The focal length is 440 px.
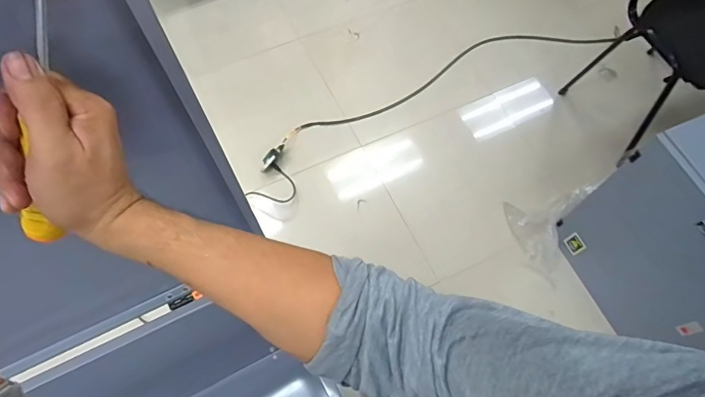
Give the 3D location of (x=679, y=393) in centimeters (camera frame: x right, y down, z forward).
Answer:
(15.3, 9.1, 20.1)

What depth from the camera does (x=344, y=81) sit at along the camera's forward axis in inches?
77.26

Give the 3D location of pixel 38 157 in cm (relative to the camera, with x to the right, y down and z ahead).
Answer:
(-18.6, -2.4, 26.7)

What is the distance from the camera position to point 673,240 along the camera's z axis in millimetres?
1103

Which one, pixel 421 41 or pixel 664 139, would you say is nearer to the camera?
pixel 664 139

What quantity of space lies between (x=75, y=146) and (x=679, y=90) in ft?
5.71

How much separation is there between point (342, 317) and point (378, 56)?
1.82m

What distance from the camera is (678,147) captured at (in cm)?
102.4

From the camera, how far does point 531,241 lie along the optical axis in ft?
4.99

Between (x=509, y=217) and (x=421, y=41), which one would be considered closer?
(x=509, y=217)

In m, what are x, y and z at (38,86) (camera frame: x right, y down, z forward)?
(-0.183, -0.065, 0.266)

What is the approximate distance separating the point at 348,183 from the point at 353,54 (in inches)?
26.08

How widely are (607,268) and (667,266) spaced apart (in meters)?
0.23

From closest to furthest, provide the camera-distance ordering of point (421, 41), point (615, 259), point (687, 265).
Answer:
point (687, 265) < point (615, 259) < point (421, 41)

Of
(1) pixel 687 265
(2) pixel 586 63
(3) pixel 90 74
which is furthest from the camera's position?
(2) pixel 586 63

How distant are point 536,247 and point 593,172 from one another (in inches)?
17.64

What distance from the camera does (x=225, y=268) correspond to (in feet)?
1.04

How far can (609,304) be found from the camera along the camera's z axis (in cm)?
141.1

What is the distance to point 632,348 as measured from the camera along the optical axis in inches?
9.76

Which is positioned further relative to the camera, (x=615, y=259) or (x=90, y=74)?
(x=615, y=259)

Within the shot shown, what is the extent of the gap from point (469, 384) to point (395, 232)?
133.8 cm

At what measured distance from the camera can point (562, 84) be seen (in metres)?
1.78

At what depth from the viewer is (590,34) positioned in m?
2.19
